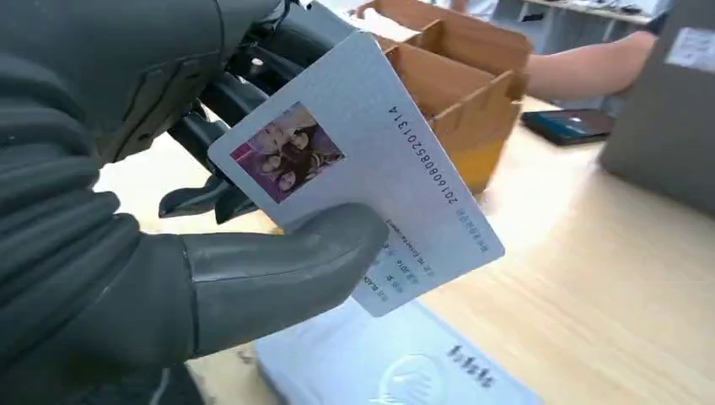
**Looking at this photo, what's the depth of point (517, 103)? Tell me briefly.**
In camera coordinates, point (517, 103) has a depth of 0.28 meters.

